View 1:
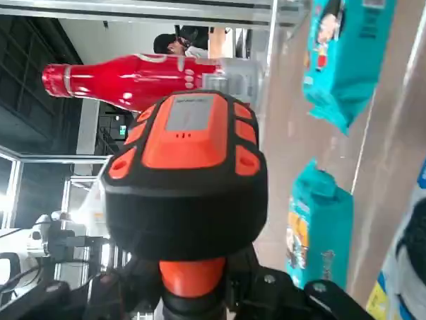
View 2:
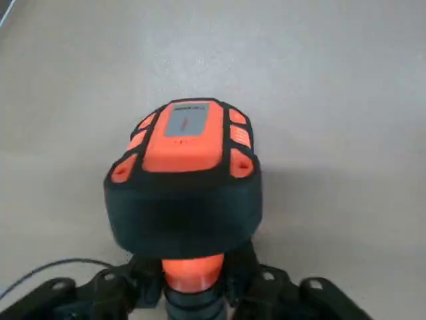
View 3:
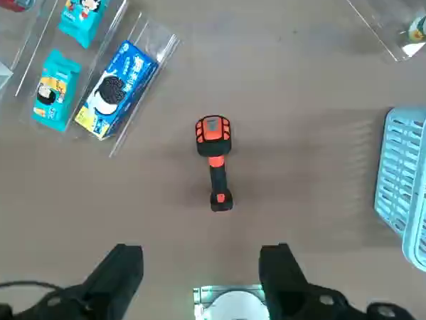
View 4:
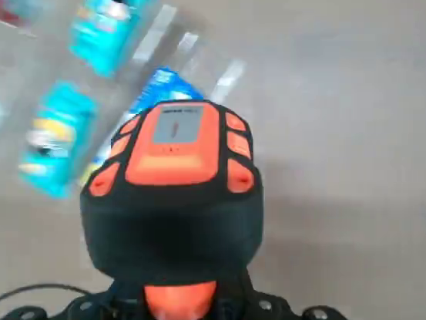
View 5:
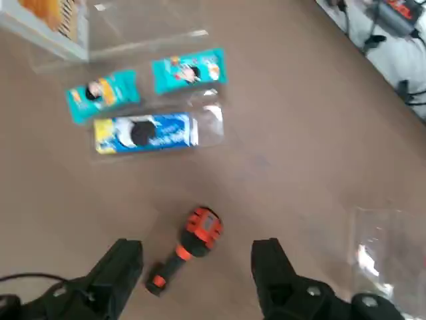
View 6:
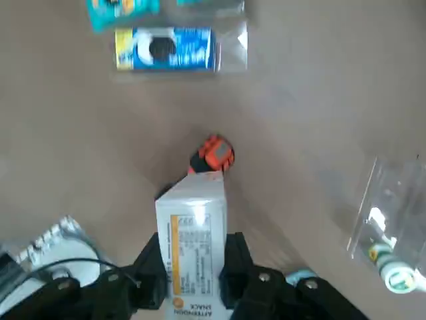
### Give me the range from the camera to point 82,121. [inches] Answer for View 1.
~220.2 in

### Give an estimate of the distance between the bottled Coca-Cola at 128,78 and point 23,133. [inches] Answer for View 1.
~194.5 in

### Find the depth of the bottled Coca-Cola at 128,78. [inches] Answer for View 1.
~9.1 in

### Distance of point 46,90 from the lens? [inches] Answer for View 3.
~18.2 in

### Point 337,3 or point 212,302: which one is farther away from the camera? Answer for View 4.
point 337,3

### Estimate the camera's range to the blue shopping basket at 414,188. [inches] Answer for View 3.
~18.2 in

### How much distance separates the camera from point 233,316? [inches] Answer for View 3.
~25.0 in

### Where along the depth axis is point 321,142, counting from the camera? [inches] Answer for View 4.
~15.2 in

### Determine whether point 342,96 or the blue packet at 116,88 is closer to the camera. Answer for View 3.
the blue packet at 116,88

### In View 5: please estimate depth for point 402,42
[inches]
~20.5 in

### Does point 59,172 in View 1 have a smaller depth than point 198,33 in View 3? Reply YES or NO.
NO

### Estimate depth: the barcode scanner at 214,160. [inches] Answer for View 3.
~21.5 in

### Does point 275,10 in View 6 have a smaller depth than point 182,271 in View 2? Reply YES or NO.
NO

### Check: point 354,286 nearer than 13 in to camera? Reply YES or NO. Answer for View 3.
NO

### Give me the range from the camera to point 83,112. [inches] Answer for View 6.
~23.8 in

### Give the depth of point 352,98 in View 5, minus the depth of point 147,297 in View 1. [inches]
16.6 in

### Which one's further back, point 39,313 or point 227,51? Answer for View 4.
point 227,51

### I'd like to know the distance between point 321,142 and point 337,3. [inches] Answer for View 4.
~6.7 in

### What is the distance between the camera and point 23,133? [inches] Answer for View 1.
~166.8 in

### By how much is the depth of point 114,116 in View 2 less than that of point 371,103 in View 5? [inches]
13.9 in

